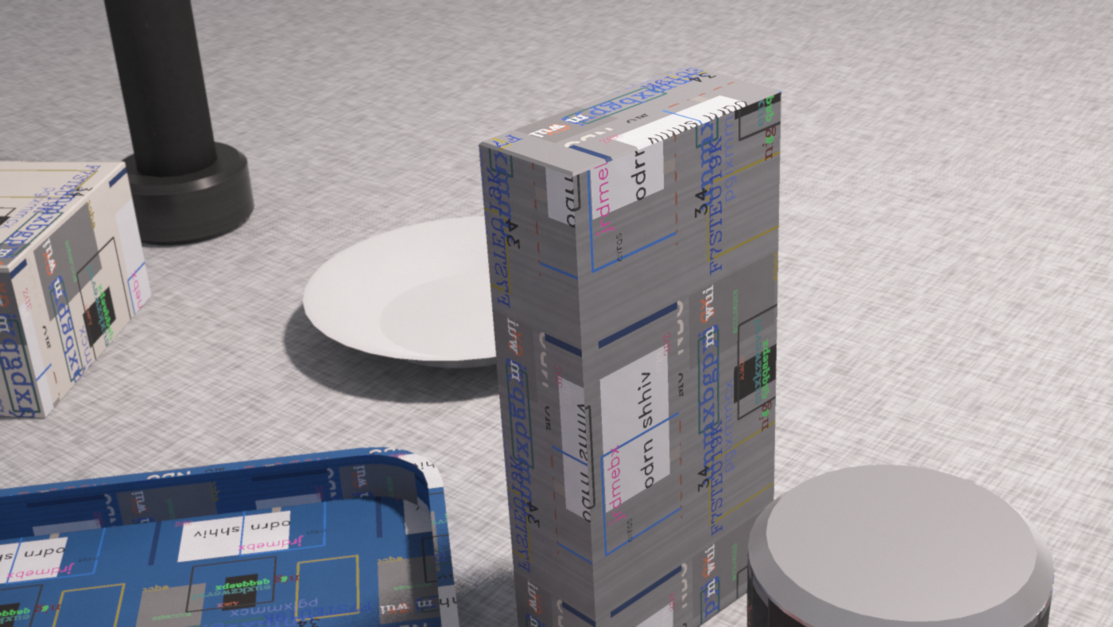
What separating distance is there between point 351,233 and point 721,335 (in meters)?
0.387

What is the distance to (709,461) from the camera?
18.11 inches

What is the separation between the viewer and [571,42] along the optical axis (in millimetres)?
1087

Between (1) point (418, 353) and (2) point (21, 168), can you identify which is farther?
(2) point (21, 168)

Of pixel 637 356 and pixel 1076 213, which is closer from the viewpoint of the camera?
pixel 637 356

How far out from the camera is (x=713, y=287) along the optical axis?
0.434 meters

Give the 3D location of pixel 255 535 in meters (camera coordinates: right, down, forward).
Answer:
(-0.111, 0.082, 0.540)

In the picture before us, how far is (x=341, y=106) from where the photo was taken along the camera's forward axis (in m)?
0.984

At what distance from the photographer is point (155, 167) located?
78.4 cm

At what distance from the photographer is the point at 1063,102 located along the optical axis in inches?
36.08

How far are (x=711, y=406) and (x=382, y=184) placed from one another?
1.446 feet

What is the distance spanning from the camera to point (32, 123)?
986 millimetres

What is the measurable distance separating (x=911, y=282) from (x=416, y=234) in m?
0.247

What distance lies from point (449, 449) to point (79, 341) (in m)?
0.190

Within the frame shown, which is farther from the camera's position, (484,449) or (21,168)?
(21,168)

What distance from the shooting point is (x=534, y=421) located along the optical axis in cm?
43.0

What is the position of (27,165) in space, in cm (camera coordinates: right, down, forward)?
(-25.5, -7.1, 70.2)
